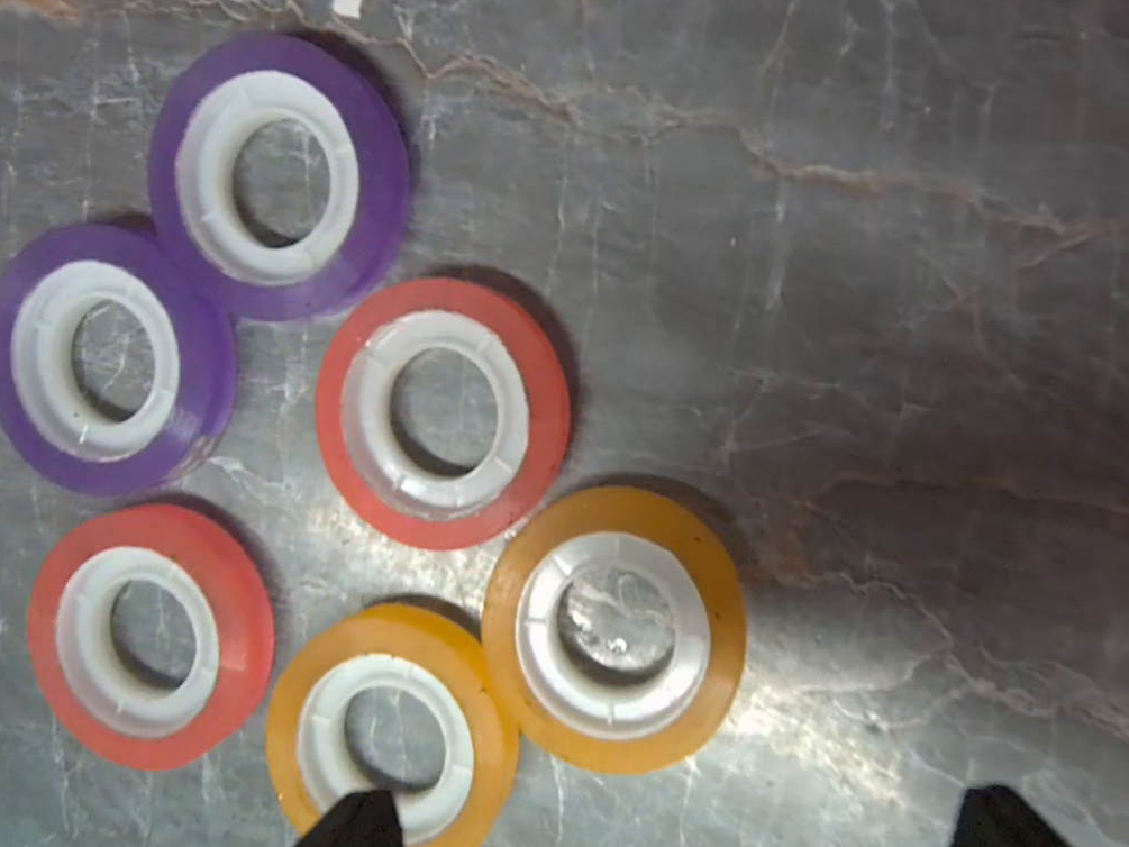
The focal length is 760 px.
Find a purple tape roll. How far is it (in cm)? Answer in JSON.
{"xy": [256, 80], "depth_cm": 15.3}
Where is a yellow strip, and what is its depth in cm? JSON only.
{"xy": [601, 511], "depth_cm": 15.7}
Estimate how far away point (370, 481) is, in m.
0.16
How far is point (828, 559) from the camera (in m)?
0.15
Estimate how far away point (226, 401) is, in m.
0.17
